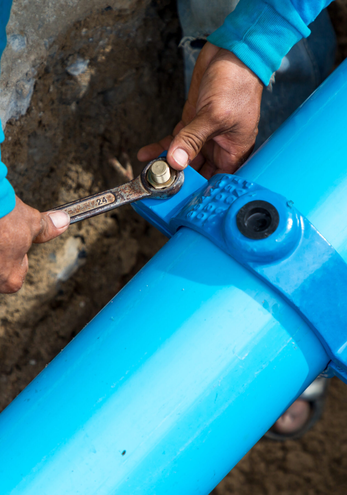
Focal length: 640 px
The breadth of the black rubber plug at pixel (258,220) is about 3.7 centimeters.
The camera is separated from the black rubber plug at pixel (258,220) by 56.5 centimeters.
